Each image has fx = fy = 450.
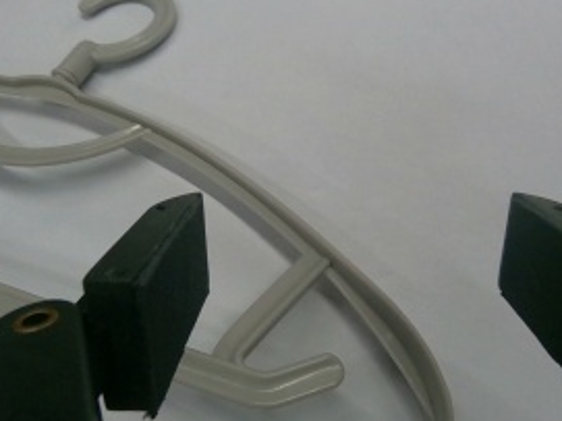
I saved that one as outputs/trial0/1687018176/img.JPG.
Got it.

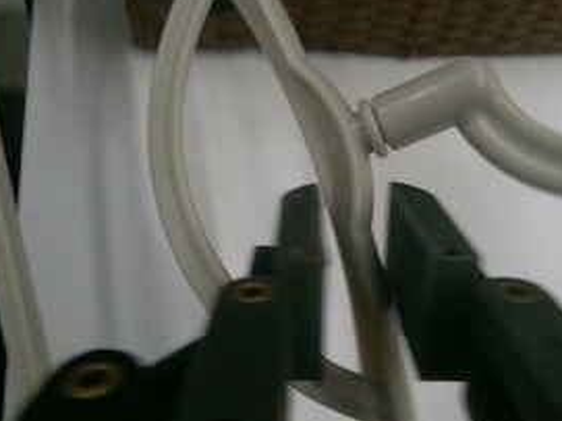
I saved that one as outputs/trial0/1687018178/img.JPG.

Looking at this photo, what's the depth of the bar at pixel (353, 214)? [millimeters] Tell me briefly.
The depth of the bar at pixel (353, 214) is 91mm.
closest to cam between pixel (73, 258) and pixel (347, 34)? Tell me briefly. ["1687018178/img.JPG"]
For pixel (73, 258) versus pixel (347, 34), closer to the camera is pixel (73, 258).
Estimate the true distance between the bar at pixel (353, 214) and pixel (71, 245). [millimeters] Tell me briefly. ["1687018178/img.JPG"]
A string stretched from the bar at pixel (353, 214) to pixel (71, 245) would measure 191mm.
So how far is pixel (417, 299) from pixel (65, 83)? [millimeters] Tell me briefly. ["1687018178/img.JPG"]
Going straight from pixel (417, 299) to pixel (65, 83) covers 269mm.
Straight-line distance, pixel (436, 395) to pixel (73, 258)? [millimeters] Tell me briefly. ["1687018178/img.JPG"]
The estimated distance from pixel (73, 258) to pixel (436, 395) is 197mm.
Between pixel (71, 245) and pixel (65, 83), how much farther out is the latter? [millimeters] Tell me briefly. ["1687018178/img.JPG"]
Behind pixel (71, 245), at a greater camera distance, sits pixel (65, 83), by 41mm.
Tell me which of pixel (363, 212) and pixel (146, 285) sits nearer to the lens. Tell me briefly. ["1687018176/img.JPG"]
Between pixel (363, 212) and pixel (146, 285), the one that comes first in depth is pixel (146, 285).
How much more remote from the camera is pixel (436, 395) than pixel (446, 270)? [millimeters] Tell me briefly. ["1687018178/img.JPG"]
Relative to pixel (446, 270), pixel (436, 395) is further back by 155mm.
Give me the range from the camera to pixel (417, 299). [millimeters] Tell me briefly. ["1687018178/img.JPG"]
In camera coordinates, pixel (417, 299) has a depth of 76mm.
